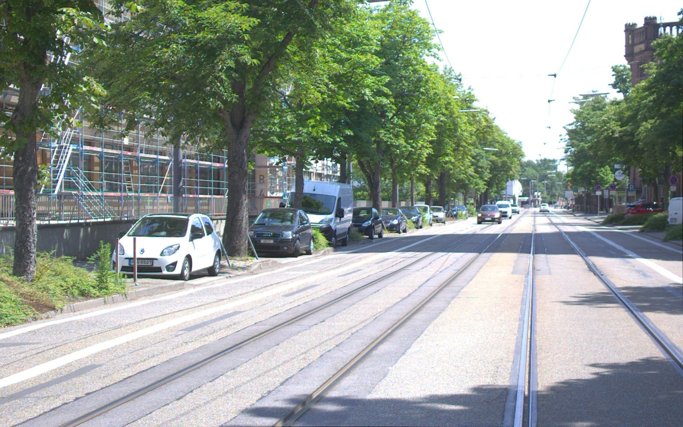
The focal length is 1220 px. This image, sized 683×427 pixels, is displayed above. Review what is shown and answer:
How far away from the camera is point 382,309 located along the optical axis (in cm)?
1782

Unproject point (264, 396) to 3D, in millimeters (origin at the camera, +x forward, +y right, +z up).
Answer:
(9730, -598, -1484)

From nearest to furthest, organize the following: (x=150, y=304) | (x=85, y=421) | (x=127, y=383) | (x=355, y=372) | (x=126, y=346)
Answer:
(x=85, y=421) < (x=127, y=383) < (x=355, y=372) < (x=126, y=346) < (x=150, y=304)

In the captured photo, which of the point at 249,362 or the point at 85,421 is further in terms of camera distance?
the point at 249,362

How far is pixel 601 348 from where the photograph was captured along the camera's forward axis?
506 inches

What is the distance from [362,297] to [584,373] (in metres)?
9.23

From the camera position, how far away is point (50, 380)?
36.3ft

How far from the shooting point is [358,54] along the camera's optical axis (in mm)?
43744

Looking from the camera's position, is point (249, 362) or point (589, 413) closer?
point (589, 413)

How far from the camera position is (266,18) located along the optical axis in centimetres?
2970

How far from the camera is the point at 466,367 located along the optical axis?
37.4ft

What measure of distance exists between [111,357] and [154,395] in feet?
8.95

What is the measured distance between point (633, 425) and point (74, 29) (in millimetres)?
12333

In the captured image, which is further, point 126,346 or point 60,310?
point 60,310

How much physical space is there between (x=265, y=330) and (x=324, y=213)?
97.5 feet

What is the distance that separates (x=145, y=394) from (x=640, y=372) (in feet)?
14.7

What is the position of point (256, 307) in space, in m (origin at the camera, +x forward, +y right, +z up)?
(18.24, -1.24, -1.47)

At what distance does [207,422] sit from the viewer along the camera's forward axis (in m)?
8.56

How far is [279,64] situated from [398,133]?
1065 inches

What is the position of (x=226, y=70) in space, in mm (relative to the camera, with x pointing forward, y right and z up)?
(27286, -2518, 3092)

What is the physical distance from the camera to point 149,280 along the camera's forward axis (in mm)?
24530

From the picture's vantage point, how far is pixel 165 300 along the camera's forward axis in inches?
811

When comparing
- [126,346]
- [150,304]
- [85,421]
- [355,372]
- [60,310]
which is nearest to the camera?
[85,421]
